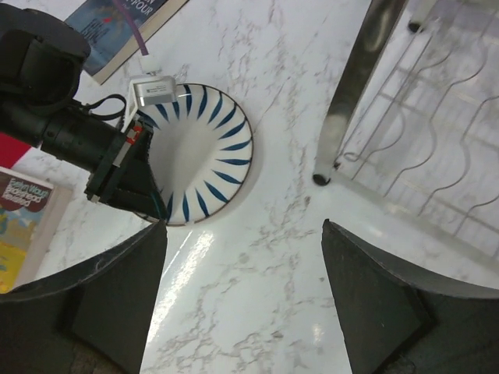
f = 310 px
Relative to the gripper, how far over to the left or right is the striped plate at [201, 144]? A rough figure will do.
left 62 mm

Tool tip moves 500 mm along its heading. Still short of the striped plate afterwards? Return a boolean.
false

